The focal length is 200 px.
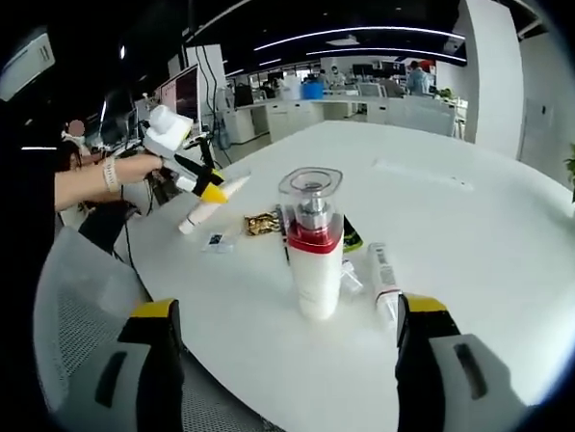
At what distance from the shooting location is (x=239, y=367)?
0.169 metres

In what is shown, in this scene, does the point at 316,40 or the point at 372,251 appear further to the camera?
the point at 316,40

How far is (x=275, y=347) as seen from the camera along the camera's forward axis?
187 millimetres

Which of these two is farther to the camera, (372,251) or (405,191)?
(405,191)

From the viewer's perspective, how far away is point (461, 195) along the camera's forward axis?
0.342 meters

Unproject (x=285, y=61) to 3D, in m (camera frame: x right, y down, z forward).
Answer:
(-0.060, -4.079, 4.228)

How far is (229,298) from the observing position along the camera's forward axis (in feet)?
0.814

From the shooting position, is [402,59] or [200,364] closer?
[200,364]

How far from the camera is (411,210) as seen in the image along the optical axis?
33.5 cm

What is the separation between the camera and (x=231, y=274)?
28.3 centimetres

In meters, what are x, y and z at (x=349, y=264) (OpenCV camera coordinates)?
(0.074, 0.059, 0.233)

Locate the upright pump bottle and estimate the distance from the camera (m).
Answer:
(315, 245), 0.138 m

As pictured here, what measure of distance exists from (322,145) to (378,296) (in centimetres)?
61.3

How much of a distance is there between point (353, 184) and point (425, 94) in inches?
149.35

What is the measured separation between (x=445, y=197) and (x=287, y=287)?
1.269ft

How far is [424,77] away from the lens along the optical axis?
2.385 metres

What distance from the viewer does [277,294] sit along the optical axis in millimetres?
246

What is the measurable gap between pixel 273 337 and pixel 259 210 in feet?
0.858
